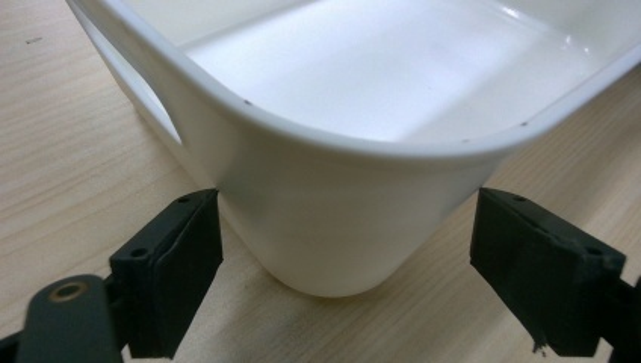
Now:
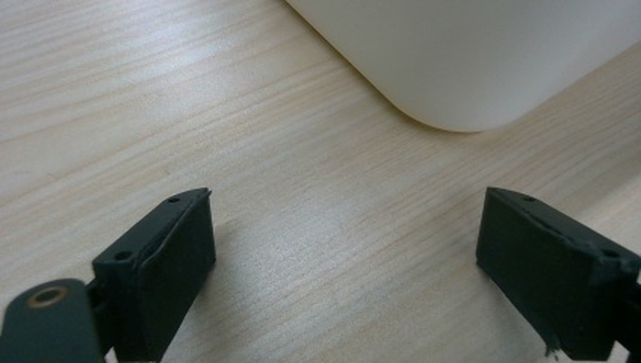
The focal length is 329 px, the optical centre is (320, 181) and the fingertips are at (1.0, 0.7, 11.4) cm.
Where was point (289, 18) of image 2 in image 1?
[163, 152]
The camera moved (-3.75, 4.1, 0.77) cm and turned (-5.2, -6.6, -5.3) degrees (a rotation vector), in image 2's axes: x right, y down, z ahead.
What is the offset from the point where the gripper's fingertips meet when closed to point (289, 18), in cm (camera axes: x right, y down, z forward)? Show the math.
Same point in image 1: (163, 152)
Lens distortion: small
Corrected for the turn = (163, 152) rotated by (5.2, 6.6, 5.3) degrees = (210, 111)
Disparity in y = 111 - 18 = 93 px
Pixels from centre = 111 - 181 = -70 px
Depth = (focal length · move down - pixels from centre · move ahead) / disparity = (329 · 4.1 - (-70) · 0.77) / 93 = (1348.9 - (-53.9)) / 93 = 1402.8 / 93 = 15.1 cm
Right of the camera = (x - centre x) · depth / focal length = (289 - 320) · 15.1 / 329 = -1.4 cm
Down from the camera = (y - centre y) · depth / focal length = (18 - 181) · 15.1 / 329 = -7.5 cm
Offset = (right, down, depth) - fingertips = (-1.4, -7.5, 15.1) - (1.0, 0.7, 11.4) = (-2.4, -8.2, 3.7) cm
Between the fingers? no
